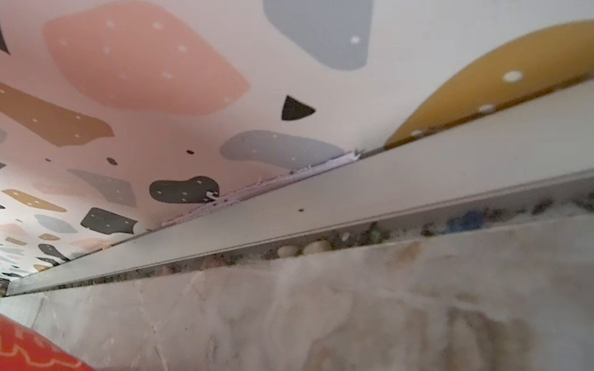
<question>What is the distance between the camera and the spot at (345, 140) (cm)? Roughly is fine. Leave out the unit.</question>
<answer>15</answer>
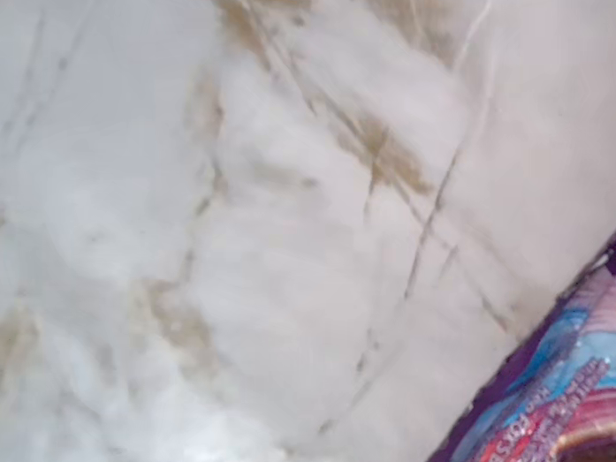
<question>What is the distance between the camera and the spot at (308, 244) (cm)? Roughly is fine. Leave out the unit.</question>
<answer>12</answer>
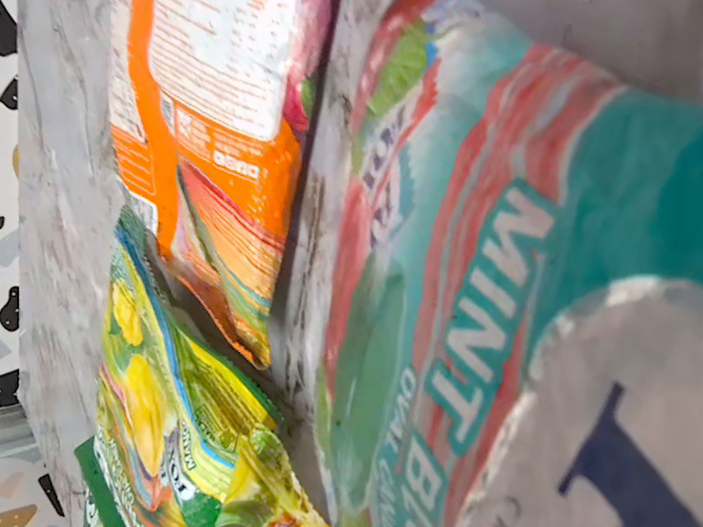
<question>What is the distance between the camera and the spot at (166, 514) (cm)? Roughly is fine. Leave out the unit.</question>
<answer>27</answer>
